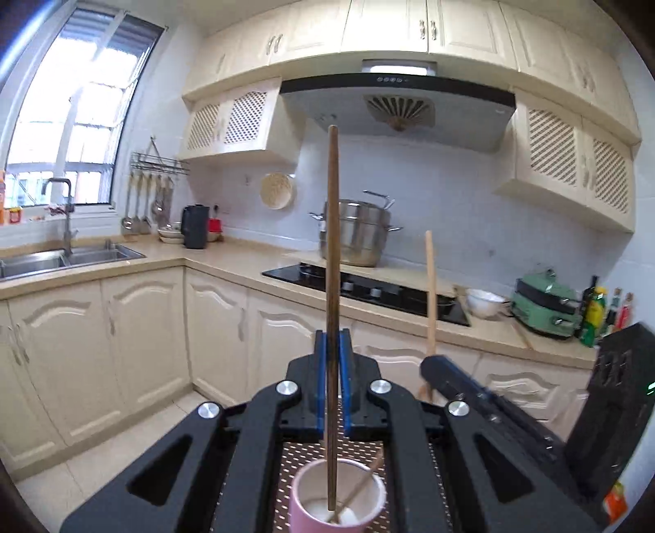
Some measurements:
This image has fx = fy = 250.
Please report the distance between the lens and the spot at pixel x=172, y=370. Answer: The camera is separated from the spot at pixel x=172, y=370 by 101.6 cm.
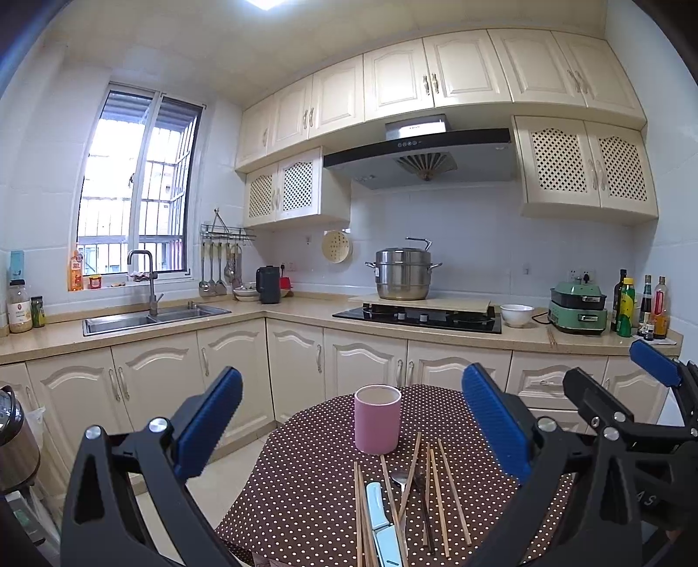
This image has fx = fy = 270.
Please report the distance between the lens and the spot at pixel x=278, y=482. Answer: The camera is separated from the spot at pixel x=278, y=482 by 32.6 cm.
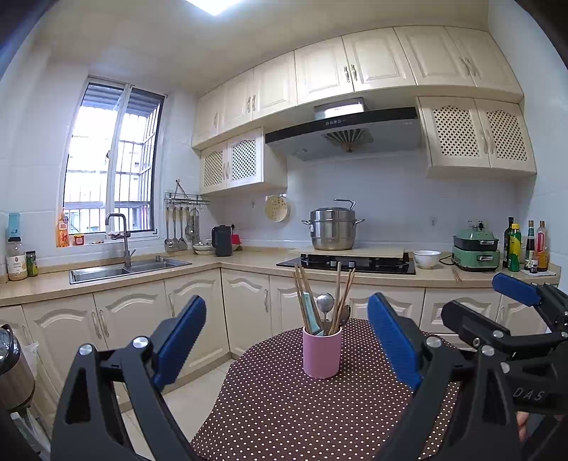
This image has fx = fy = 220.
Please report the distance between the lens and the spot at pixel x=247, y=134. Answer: The camera is separated from the spot at pixel x=247, y=134 by 153.8 cm.
